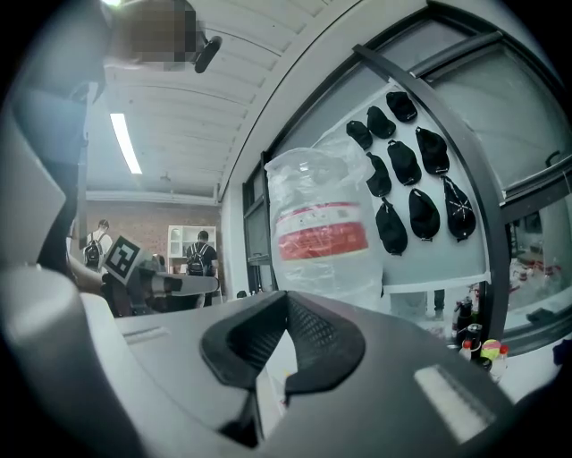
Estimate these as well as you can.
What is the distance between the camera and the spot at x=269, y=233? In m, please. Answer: roughly 1.580 metres
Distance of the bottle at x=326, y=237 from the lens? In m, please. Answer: roughly 0.247 metres
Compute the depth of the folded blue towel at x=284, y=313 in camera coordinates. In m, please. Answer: I can't find the folded blue towel in this picture.
